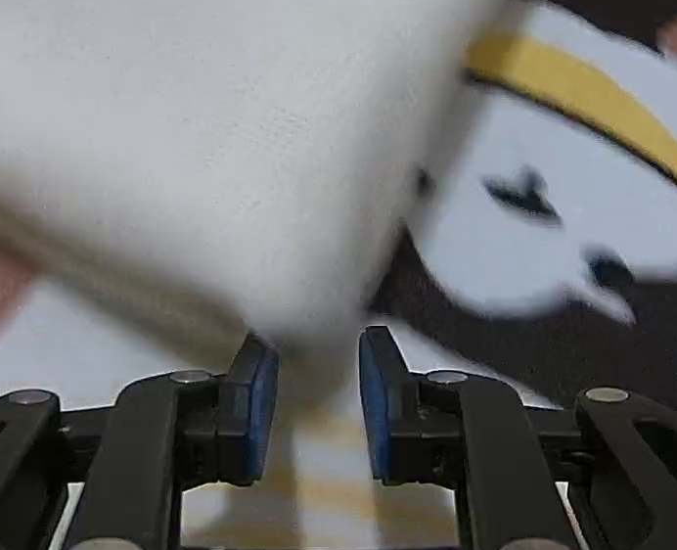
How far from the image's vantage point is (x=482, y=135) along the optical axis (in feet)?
0.747

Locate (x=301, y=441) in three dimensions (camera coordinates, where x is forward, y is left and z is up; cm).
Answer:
(16.7, 0.8, -4.0)

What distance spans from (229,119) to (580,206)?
0.395 ft

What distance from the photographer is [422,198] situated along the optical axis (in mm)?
213

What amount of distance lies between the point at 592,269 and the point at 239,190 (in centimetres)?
11.6

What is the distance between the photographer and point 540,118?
23.3cm

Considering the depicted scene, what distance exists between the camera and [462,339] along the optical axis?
189 millimetres

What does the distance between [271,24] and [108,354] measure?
0.298ft

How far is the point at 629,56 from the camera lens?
10.01 inches

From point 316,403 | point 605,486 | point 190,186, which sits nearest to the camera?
point 605,486

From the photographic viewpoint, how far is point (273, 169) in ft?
0.452

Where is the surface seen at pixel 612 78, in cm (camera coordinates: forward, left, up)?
(24.7, -10.3, 7.1)

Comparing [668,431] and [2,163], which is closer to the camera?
[668,431]

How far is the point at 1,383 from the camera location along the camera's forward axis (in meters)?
0.168

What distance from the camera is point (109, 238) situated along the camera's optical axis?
0.141 m

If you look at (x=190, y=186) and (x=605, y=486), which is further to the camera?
(x=190, y=186)

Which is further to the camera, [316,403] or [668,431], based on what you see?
[316,403]

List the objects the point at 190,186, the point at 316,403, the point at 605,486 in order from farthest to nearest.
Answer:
the point at 316,403, the point at 190,186, the point at 605,486

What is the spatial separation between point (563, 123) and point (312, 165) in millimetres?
128

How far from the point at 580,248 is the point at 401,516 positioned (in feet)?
0.320

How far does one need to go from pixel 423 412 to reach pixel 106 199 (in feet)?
0.262

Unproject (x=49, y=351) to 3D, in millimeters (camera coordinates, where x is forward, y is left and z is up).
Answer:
(174, 74, -21)

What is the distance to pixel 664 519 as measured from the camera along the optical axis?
62 mm
